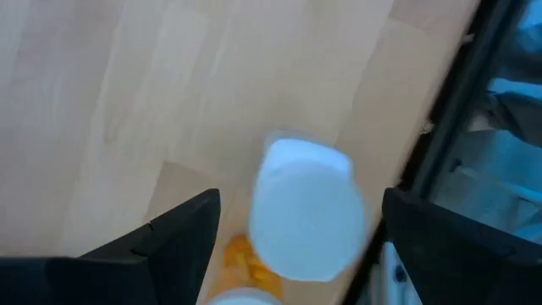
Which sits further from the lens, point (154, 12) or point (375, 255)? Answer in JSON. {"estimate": "point (375, 255)"}
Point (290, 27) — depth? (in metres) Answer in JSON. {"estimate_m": 0.158}
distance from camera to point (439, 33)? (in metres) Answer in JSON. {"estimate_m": 0.163}
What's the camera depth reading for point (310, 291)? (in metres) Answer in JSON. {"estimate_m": 0.187}
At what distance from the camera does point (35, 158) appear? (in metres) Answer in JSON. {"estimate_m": 0.162}
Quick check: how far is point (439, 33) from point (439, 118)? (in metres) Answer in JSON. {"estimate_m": 0.051}
